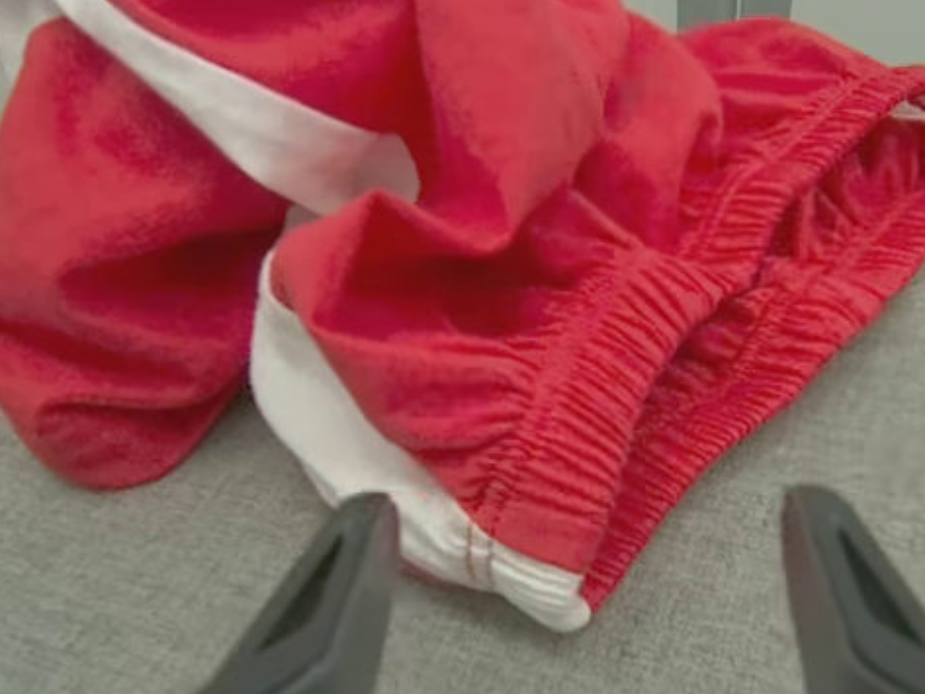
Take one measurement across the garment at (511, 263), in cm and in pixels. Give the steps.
Real size ≈ 15.6 cm
Edge pixels: (4, 109), (823, 359)
Size in pixels = √((823 − 4)² + (359 − 109)²) = 856 px
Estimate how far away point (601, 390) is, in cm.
14.3
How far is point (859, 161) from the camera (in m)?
0.250
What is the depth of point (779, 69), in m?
0.258
